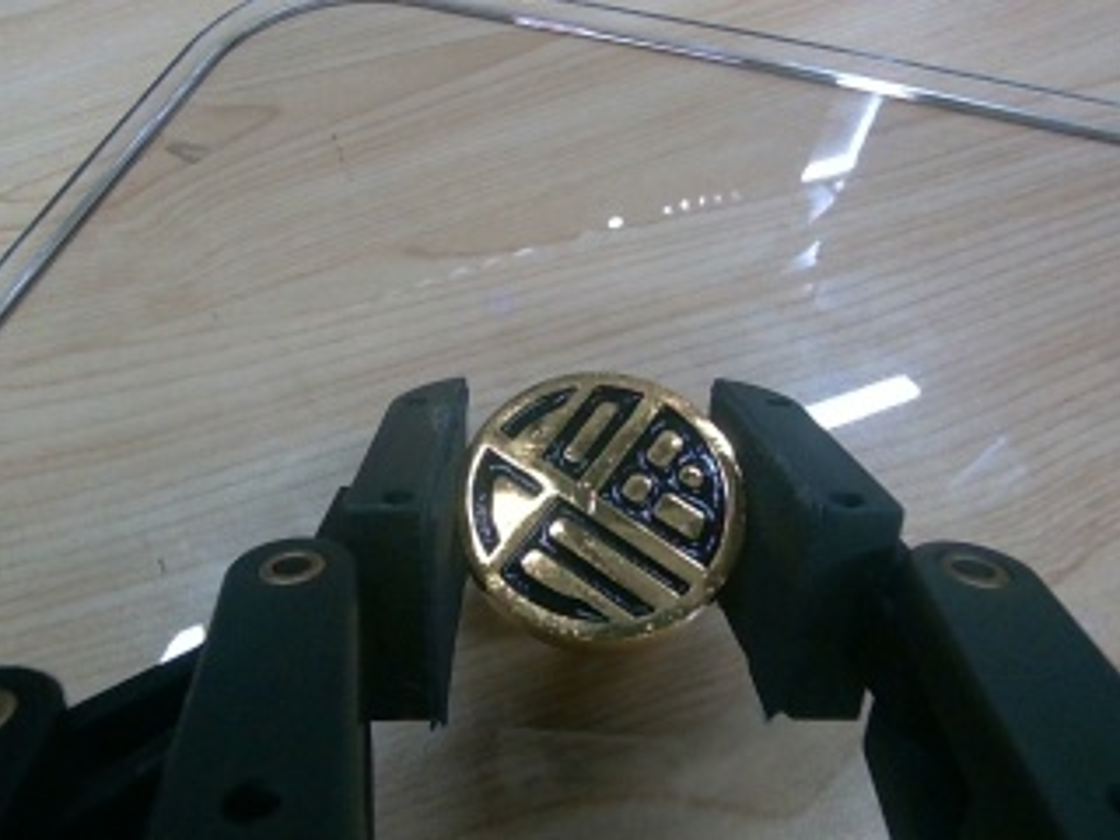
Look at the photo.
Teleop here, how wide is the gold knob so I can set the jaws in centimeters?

I'd put it at 3 centimetres.

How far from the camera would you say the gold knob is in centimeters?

Approximately 9 centimetres.

